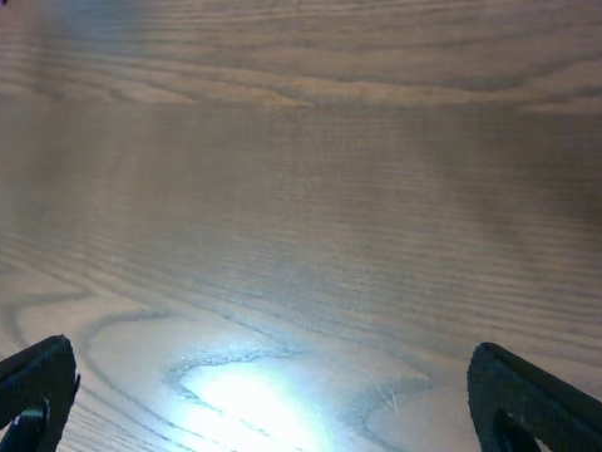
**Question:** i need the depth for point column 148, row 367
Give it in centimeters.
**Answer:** Roughly 31.3 cm

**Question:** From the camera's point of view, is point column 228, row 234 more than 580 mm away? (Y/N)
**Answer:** N

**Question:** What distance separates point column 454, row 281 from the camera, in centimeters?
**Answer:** Roughly 26.4 cm

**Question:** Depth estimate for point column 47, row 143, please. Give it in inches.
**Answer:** Roughly 15.4 in

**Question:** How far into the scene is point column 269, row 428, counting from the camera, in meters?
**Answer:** Roughly 0.279 m

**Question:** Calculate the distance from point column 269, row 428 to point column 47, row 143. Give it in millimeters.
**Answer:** Roughly 343 mm

